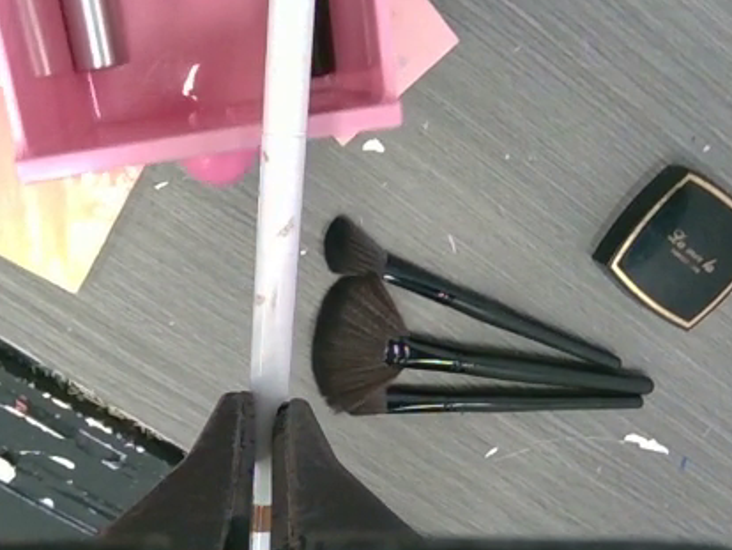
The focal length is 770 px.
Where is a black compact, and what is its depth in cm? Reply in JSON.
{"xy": [679, 250], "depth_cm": 38.5}
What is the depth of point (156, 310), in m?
0.40
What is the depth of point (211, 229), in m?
0.39
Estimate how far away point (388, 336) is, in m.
0.40
